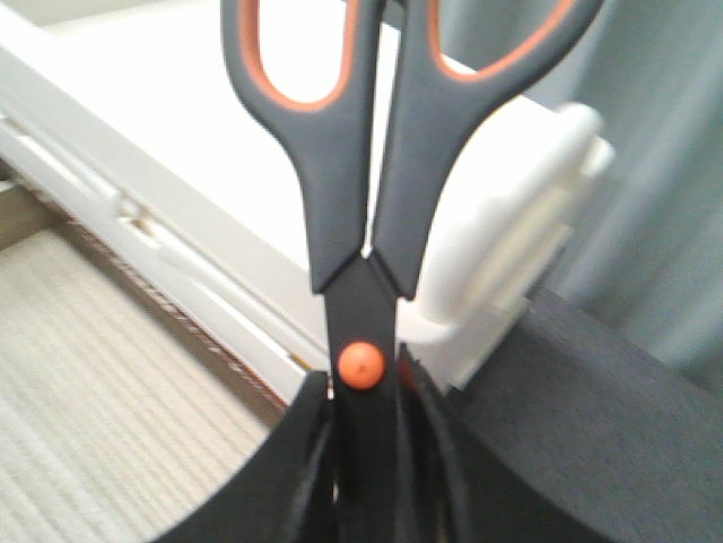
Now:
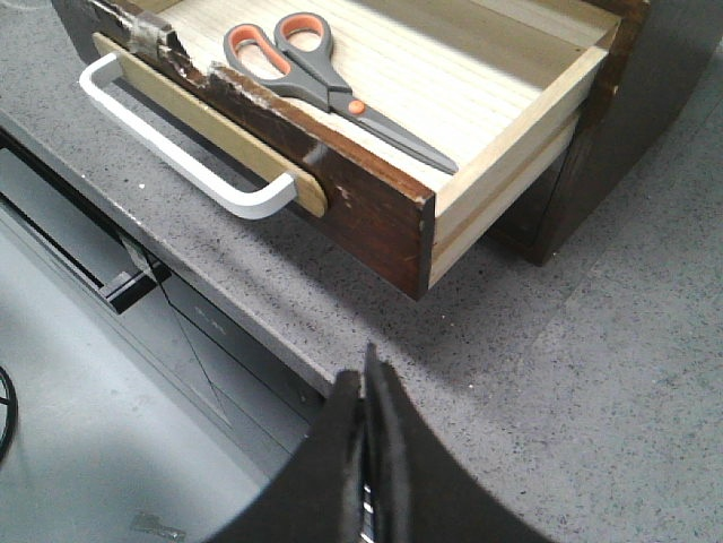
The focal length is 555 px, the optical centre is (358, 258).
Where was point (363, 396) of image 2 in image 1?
on the gripper
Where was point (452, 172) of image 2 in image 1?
out of view
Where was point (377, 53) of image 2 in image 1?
[133, 390]
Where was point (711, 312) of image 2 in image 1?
out of view
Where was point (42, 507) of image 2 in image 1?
out of view
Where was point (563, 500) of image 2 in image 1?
out of view
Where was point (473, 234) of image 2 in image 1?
out of view
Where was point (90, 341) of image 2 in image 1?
out of view
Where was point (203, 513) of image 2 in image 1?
out of view
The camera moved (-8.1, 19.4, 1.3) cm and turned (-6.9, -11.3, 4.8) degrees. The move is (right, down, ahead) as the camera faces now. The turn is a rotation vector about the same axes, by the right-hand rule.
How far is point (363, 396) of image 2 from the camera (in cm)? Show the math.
Match in image 1: it moves with the camera, so can't triangulate
Depth by eye ~ 10.1 cm
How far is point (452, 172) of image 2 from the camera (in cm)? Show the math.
Match in image 1: out of view, so can't triangulate
Depth by eye ~ 31.9 cm
